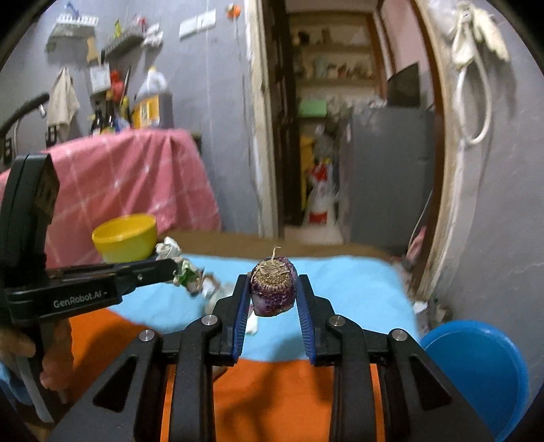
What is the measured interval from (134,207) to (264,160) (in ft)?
1.489

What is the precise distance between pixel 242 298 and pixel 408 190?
1.133 m

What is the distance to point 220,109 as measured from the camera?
25.64 inches

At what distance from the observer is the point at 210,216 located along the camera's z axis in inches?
27.74

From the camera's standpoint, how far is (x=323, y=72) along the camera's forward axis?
1.510 meters

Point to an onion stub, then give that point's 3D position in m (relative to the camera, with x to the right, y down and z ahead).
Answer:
(273, 287), at (0.002, 0.034, 0.113)

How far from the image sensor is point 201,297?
0.250 metres

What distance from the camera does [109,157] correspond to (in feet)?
1.134

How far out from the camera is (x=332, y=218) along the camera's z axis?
5.368 feet

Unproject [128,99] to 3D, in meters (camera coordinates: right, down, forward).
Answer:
(-0.670, -0.603, 0.680)

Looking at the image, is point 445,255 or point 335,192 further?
point 335,192

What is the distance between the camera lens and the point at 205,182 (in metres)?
0.666

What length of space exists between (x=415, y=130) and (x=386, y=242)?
0.652 m

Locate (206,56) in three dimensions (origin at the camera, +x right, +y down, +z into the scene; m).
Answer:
(-0.241, -0.646, 0.568)

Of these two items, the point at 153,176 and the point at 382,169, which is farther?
the point at 382,169

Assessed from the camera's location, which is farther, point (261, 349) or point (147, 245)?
point (147, 245)

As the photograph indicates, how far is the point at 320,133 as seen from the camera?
1.488 m

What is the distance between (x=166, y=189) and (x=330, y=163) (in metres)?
1.331

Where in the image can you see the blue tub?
(476,371)
